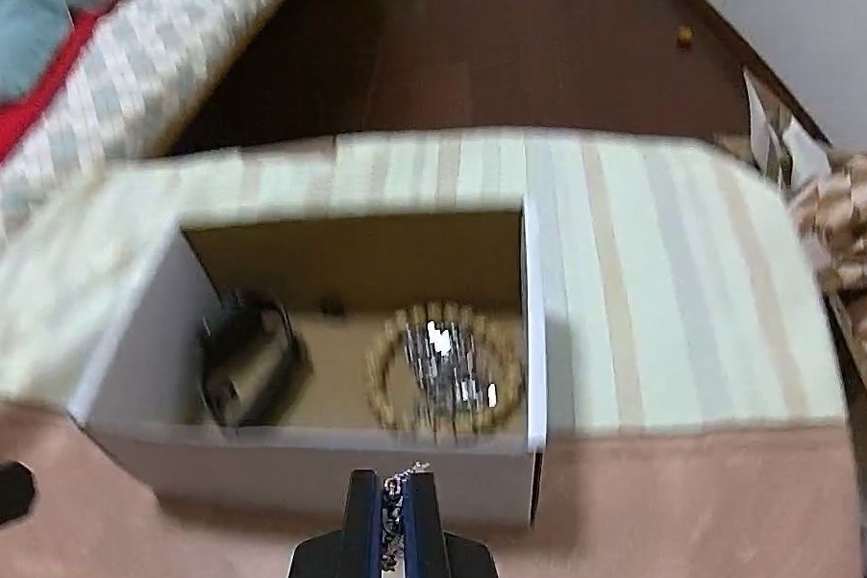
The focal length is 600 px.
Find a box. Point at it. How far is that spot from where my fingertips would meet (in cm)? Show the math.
Where the fingertips would meet: at (395, 500), depth ≈ 12.9 cm
Box: at (136, 402), depth ≈ 24.6 cm
Forward = object depth - fingertip depth = 24.6 - 12.9 = 11.7 cm
Right of the fingertips ≈ -11.4 cm
Down from the fingertips ≈ -0.7 cm
Total distance = √(forward² + right² + down²) = √(11.7² + (-11.4)² + (-0.7)²) = 16.4 cm
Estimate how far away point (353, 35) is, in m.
1.650
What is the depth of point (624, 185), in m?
0.339
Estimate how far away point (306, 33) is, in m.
1.730
